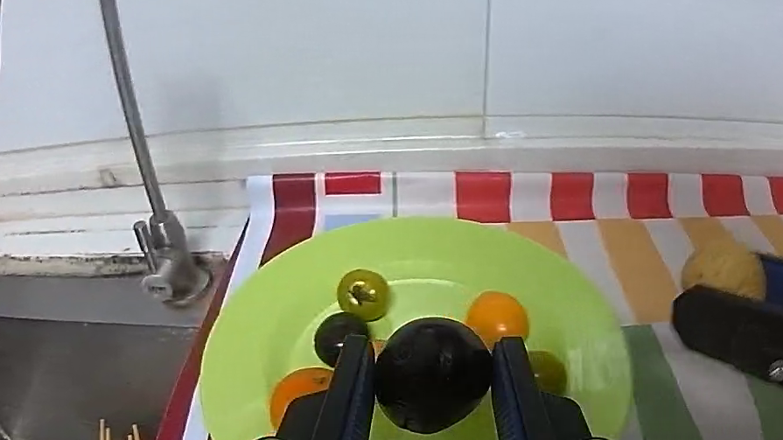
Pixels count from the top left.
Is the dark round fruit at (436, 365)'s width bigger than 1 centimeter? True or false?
true
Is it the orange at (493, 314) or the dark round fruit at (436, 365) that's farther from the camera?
orange
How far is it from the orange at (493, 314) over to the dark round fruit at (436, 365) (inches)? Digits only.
6
